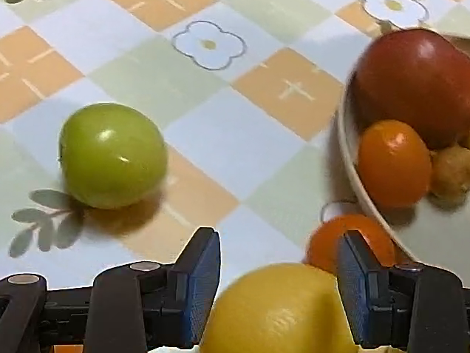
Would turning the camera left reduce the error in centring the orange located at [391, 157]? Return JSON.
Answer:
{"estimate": "no"}
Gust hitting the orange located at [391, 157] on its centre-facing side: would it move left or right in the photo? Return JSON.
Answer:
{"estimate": "right"}
